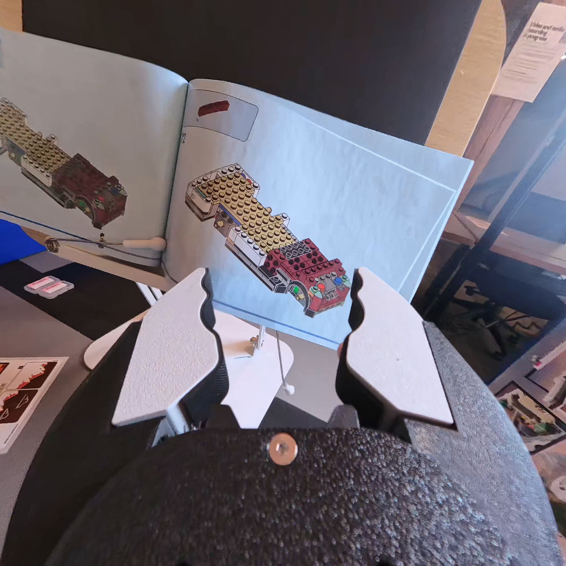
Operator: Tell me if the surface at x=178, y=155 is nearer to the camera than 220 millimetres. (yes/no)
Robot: yes
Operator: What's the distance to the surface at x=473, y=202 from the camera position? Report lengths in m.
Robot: 2.465
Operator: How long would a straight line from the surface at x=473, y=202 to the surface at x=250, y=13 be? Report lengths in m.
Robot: 3.138
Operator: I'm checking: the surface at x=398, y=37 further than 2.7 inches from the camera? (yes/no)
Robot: yes
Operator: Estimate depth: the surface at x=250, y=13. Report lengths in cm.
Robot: 14.2
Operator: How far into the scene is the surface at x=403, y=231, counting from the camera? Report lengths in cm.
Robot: 15.5
